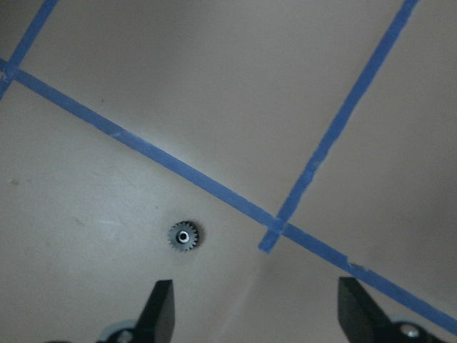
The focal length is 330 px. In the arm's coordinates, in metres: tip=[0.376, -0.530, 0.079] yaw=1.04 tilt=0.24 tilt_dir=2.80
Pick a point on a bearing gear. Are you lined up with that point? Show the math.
Bearing gear: at (183, 235)
Where the gripper would land: (252, 264)
Error right in the image ≈ -0.050 m
Error up in the image ≈ 0.022 m
Image right, in the arm's axes = (cos(yaw), sin(yaw)) = (cos(1.04), sin(1.04)) = (0.506, 0.862)
Image up, in the arm's axes = (-sin(yaw), cos(yaw)) = (-0.862, 0.506)
Move = error right × image right + error up × image up = -0.050 × (0.506, 0.862) + 0.022 × (-0.862, 0.506) = (-0.044, -0.032) m
Goal = tip + move = (0.376, -0.530) + (-0.044, -0.032) = (0.332, -0.562) m
Distance to move = √((-0.044)² + (-0.032)²) = 0.054 m
Lined up (within 0.02 m)? 0.054 ≥ 0.02, so no
